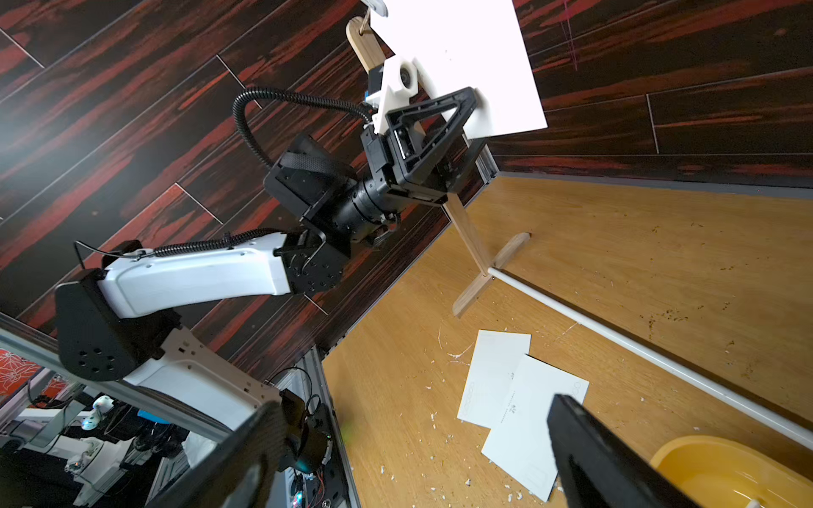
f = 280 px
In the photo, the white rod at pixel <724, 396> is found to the right of the gripper.
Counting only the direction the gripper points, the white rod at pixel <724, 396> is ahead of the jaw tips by 0.13 metres.
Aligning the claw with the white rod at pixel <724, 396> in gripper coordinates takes 0.31 metres right and 0.16 metres down.
